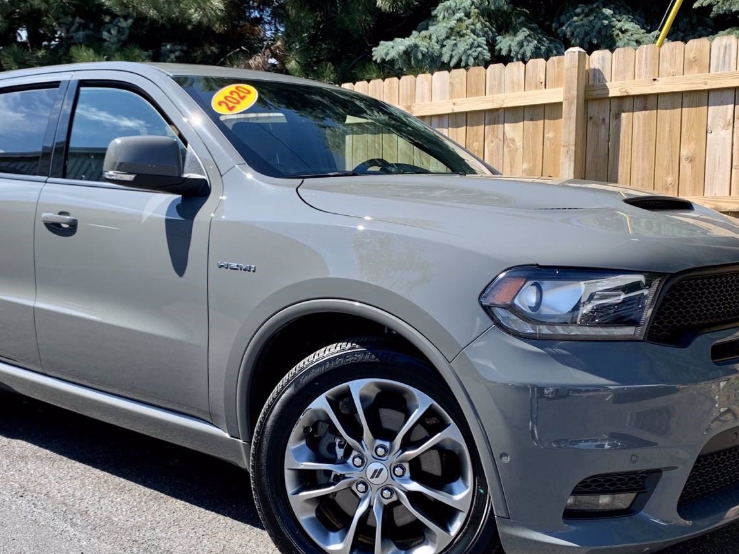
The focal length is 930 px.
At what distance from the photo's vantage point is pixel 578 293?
2567mm

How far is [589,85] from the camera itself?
666cm

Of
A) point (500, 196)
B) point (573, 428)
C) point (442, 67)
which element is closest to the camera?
point (573, 428)

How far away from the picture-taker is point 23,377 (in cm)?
413

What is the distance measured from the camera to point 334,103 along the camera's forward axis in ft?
13.6

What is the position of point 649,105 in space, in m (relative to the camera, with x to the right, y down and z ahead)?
(1.90, -1.17, 6.42)

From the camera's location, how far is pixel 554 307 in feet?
8.39

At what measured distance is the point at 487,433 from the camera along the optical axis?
258 cm

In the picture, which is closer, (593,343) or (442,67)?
(593,343)

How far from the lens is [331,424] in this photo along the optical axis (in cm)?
298

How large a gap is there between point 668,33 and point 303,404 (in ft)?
28.4

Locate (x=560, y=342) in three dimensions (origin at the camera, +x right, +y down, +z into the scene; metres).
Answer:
(0.52, 0.18, 2.53)

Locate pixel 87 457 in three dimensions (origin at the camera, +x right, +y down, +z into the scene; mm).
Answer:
(-1368, 876, 4439)

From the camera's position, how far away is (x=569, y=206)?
296 centimetres

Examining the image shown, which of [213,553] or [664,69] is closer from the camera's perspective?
[213,553]

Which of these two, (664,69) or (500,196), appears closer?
(500,196)

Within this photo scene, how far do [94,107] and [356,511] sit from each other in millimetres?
2151

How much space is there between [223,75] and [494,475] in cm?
218

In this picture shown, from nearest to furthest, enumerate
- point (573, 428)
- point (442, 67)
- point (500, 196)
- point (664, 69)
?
point (573, 428)
point (500, 196)
point (664, 69)
point (442, 67)

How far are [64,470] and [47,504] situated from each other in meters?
0.49

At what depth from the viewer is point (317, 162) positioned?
356cm

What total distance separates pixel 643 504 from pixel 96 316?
2191 mm

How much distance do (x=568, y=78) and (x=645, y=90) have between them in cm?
54
